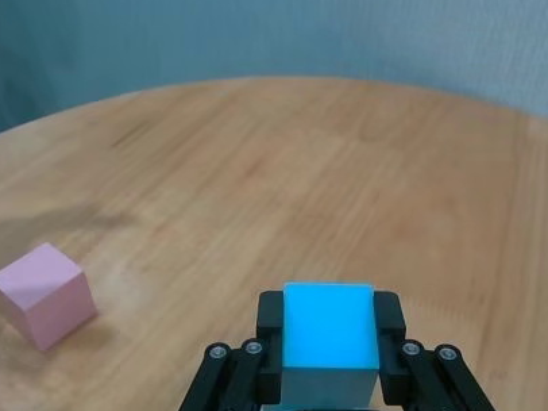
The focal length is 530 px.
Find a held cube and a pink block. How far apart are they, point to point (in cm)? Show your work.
Held cube: pixel (328, 330), depth ≈ 15.4 cm
Pink block: pixel (43, 292), depth ≈ 23.2 cm
Difference in the image plane ≈ 11.9 cm
Depth difference = 23.2 - 15.4 = 7.8 cm
Distance = √(difference in the image plane² + depth difference²) = √(11.9² + 7.8²) = 14.2 cm
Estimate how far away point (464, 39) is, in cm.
45.2
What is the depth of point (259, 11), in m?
0.589
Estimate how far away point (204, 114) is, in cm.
42.6
